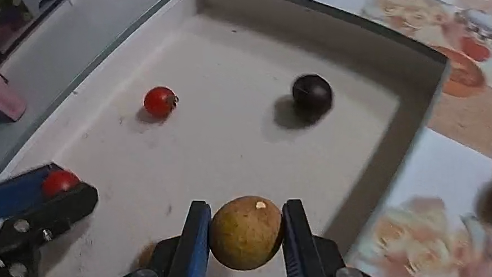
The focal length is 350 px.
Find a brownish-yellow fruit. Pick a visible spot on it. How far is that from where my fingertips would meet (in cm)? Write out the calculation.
Where the fingertips would meet: pixel (246, 221), depth ~ 12.9 cm
Brownish-yellow fruit: pixel (244, 232), depth ~ 10.4 cm
Ahead = object depth - fingertip depth = 10.4 - 12.9 = -2.5 cm
Right of the fingertips ~ -0.1 cm
Down from the fingertips ~ -0.3 cm
Distance = sqrt(ahead**2 + right**2 + down**2) = sqrt((-2.5)**2 + (-0.1)**2 + (-0.3)**2) = 2.5 cm
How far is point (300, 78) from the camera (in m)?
0.196
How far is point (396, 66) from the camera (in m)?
0.200
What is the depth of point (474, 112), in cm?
18.5
